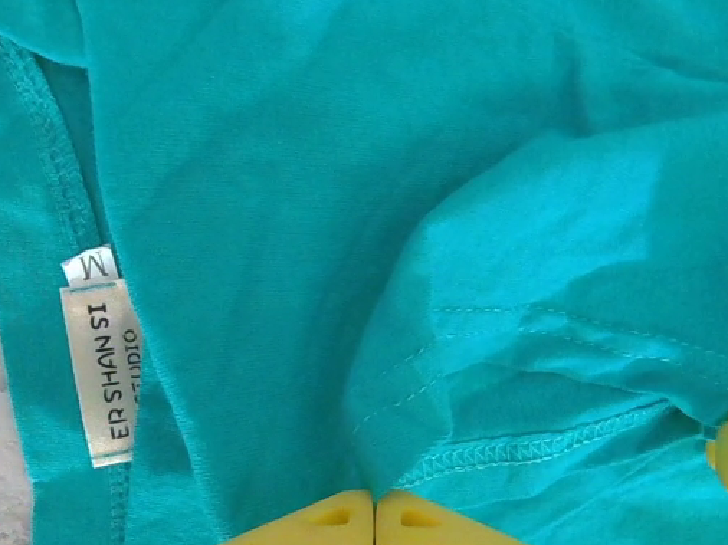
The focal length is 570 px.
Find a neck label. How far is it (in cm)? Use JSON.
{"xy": [101, 370], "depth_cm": 12.0}
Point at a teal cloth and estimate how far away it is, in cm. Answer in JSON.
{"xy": [517, 253], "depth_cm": 12.1}
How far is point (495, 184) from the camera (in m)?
0.116
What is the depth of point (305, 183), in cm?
11.6
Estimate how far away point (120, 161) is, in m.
0.102
